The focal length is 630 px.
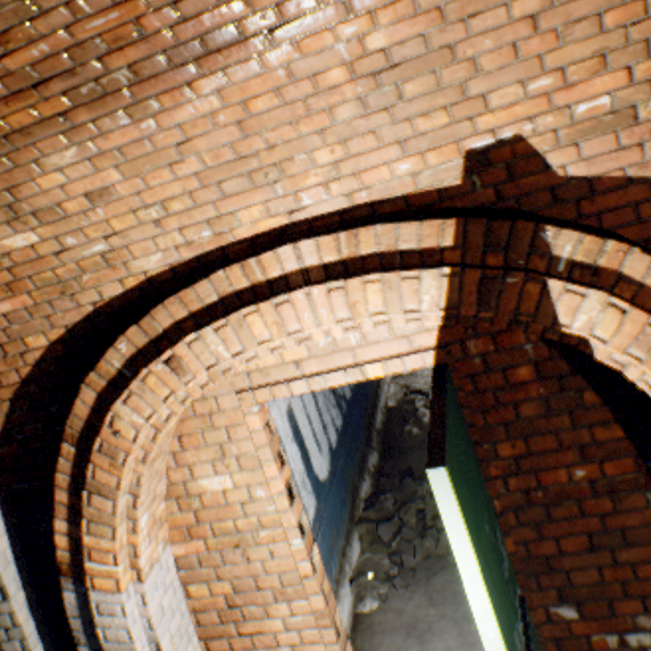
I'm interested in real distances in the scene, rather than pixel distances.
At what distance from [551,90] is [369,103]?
29.1 inches

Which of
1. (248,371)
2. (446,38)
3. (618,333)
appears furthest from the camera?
(248,371)

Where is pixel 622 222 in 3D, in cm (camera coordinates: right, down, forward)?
(132, -48, 292)

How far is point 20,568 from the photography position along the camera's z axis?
4316mm

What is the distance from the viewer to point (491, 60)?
2.41 m

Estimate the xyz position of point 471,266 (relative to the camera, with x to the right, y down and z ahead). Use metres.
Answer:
(0.64, -0.28, 2.88)

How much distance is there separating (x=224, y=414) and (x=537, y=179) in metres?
2.23

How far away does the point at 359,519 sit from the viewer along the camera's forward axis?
616 centimetres

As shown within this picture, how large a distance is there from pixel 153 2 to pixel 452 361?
2355mm

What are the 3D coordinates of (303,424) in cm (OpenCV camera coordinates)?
(-20, 77, 550)

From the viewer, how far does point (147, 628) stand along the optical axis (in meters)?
4.02

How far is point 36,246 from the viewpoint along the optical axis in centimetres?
316

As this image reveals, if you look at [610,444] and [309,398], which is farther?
[309,398]

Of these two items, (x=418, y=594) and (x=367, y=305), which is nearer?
(x=367, y=305)

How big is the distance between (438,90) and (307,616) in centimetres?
328

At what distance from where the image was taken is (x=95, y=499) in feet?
12.0

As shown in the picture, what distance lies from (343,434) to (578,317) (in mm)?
3933

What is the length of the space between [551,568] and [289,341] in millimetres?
1941

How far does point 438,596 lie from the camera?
5207 mm

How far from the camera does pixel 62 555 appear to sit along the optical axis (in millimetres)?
3919

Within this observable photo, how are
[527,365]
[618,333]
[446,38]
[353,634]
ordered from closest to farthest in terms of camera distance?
1. [446,38]
2. [618,333]
3. [527,365]
4. [353,634]

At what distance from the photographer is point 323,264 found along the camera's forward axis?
3.02 metres
